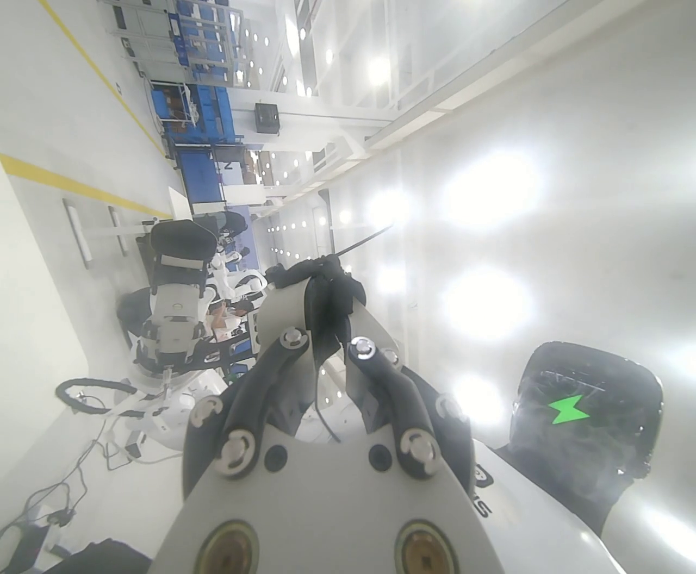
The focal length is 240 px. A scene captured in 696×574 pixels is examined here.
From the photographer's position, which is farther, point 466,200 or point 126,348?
point 466,200

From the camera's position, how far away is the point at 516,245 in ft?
12.913

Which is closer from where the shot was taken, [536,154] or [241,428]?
[241,428]

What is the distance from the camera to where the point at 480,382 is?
505.2 centimetres

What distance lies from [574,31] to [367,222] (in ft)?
14.215

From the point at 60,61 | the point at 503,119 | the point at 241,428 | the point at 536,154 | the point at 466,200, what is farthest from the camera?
the point at 466,200

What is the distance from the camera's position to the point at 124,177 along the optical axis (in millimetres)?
2779

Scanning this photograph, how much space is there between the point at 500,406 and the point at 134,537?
5.602 m

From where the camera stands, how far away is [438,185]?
5.164 meters

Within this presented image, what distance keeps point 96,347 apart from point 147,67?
16.655ft

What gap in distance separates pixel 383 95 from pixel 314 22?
2.124 meters

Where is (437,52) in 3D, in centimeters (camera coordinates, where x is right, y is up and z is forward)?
(188.9, 424.0, 443.2)

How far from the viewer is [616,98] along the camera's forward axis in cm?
272.3

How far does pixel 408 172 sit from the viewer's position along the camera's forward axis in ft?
18.961

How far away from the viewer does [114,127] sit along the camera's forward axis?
9.076 feet

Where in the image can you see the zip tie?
(363, 242)

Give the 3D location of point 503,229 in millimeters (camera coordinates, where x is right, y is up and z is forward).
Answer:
(2849, 933, 4095)

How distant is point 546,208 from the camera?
348.0 cm
